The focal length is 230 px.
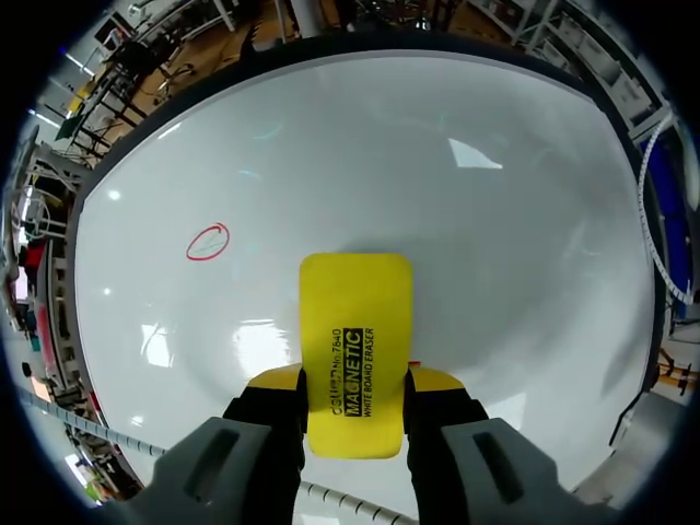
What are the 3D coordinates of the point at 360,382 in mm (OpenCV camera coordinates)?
(2, 48, 88)

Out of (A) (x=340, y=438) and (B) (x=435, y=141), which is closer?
(A) (x=340, y=438)

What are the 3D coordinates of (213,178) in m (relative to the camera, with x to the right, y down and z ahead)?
(-0.106, -0.066, 0.139)

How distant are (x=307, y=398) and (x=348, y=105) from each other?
0.181 m

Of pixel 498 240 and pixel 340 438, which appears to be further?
pixel 498 240

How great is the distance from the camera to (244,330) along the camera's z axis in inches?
5.06

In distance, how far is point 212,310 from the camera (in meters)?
0.131

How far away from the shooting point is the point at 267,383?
0.080 m

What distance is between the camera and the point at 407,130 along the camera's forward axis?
0.131 meters

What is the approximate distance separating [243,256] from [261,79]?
0.551ft

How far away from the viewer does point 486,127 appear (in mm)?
127

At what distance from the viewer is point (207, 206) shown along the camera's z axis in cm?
13.7

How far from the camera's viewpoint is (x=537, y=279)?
0.117m

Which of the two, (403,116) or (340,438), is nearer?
(340,438)

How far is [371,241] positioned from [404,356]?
0.065 meters

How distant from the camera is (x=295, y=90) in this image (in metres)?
0.141

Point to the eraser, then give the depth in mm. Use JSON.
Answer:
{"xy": [356, 329], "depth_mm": 88}

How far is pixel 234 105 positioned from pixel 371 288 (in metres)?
0.197
